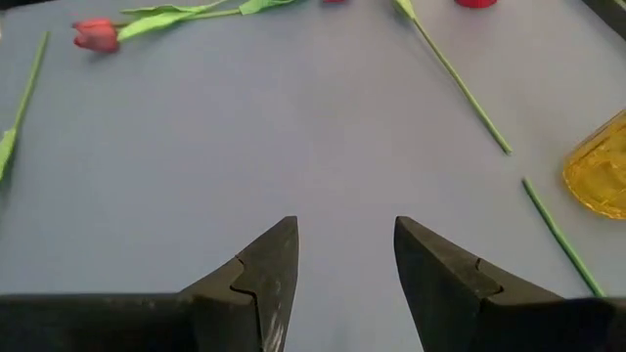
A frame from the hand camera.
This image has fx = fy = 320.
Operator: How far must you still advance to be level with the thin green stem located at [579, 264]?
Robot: 8.4 cm
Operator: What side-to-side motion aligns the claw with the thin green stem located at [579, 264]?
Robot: Right: 16.8 cm
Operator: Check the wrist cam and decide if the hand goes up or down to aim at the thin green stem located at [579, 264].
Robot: Down
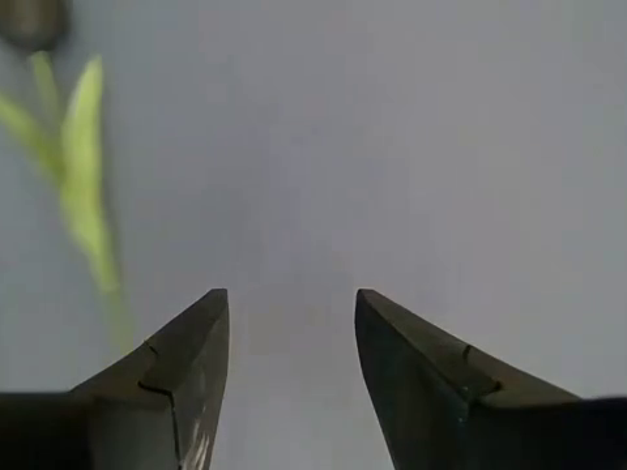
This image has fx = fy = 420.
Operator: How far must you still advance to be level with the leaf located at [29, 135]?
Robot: 11.3 cm
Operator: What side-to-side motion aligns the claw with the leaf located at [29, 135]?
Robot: Left: 12.1 cm
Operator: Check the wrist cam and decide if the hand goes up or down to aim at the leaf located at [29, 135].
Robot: Up
